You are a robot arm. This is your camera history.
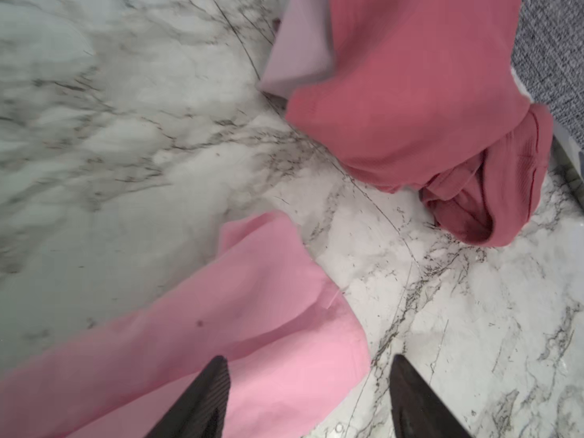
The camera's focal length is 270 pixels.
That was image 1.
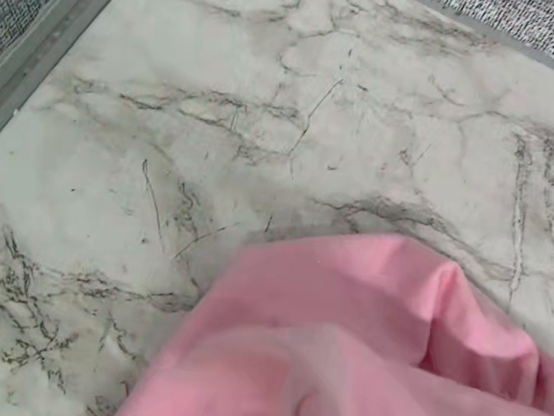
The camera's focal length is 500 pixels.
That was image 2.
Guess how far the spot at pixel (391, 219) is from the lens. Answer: 0.344 metres.
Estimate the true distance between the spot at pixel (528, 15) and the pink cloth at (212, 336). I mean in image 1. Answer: 0.585 metres.
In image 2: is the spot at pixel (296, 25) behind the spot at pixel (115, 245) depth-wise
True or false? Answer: True.
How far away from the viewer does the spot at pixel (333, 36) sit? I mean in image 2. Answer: 0.399 metres.
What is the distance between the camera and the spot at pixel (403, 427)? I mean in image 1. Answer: 0.079 metres.
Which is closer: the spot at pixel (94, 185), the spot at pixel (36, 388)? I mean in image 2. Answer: The spot at pixel (36, 388).
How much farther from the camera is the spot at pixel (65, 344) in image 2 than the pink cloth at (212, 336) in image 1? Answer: 0.140 metres.
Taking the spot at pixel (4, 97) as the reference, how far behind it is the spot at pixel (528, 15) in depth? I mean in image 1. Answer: 0.213 metres.
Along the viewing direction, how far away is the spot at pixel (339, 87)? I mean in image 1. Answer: 0.156 metres.
